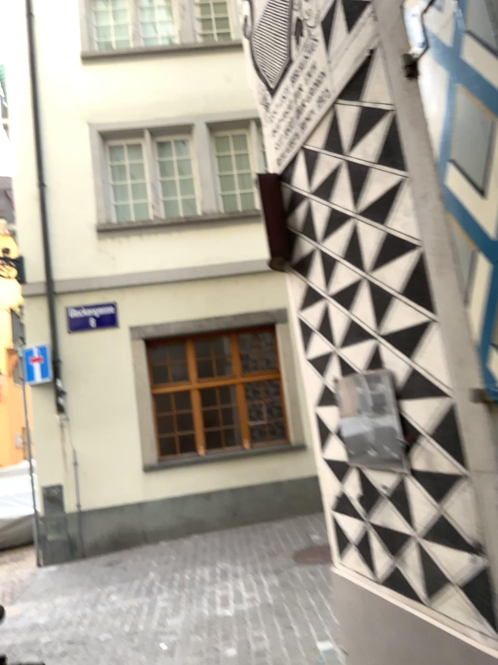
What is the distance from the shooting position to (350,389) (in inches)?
102

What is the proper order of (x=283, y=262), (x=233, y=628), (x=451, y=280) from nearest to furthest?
(x=451, y=280) < (x=283, y=262) < (x=233, y=628)

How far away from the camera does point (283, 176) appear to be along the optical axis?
3.11 m

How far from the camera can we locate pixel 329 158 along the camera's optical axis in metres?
2.59

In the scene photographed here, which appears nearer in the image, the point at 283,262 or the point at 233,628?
the point at 283,262

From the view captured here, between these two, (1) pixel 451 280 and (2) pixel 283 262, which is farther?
(2) pixel 283 262

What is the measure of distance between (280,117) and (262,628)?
3.55m

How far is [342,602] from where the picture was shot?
283 centimetres

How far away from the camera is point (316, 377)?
299cm

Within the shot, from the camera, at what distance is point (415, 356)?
2.08 meters

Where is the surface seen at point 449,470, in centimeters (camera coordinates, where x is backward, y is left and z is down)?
(-194, -69, 48)

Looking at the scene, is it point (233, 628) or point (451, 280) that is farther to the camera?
point (233, 628)

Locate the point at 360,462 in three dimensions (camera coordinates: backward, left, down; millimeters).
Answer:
(-2562, -505, 601)

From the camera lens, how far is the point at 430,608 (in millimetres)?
2119

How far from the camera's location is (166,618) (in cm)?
466

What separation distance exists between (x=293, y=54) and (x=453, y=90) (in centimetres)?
136

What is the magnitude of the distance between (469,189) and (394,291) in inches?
22.0

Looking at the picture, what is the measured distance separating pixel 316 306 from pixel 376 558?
48.0 inches

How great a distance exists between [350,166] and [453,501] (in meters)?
1.40

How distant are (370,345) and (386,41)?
3.83ft

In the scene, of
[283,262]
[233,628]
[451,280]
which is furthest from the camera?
[233,628]

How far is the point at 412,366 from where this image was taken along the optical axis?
2.10 m

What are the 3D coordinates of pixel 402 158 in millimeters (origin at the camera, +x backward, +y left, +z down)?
(-2035, -552, -624)
